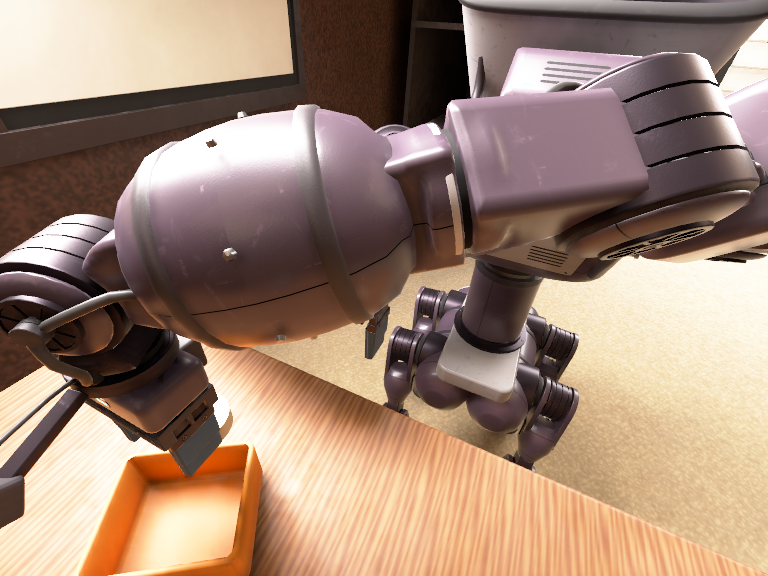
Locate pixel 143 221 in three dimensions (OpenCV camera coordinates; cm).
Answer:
(-10.3, -2.8, 14.7)

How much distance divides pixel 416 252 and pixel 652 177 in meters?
0.120

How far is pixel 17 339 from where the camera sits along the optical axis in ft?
0.583

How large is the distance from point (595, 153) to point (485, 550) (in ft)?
1.411

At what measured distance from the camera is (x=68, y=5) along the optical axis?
2.342ft

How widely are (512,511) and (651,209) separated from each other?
15.95 inches

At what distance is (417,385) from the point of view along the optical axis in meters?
0.917

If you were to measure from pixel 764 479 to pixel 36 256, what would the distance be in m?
2.049

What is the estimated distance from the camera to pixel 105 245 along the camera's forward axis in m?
0.173

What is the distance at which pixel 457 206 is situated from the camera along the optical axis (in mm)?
161

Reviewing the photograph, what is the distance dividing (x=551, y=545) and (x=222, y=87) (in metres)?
1.375

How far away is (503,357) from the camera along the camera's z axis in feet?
2.863

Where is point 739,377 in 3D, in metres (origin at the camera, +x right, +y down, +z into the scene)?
(1.708, 0.430, 1.653)

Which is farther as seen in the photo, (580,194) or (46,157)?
(46,157)

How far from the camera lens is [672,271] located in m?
2.392

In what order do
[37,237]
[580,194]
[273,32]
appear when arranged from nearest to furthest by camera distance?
[580,194] → [37,237] → [273,32]

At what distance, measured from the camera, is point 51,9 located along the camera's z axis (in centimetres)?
69.3

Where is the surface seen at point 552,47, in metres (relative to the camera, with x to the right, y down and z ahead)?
(0.213, -0.304, 0.434)

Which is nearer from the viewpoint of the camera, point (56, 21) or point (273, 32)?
point (56, 21)

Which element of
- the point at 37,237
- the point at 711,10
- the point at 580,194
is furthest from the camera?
the point at 711,10

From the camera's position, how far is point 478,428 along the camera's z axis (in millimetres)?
1366

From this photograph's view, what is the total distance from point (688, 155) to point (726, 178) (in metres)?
0.019

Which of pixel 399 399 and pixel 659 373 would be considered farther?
pixel 659 373
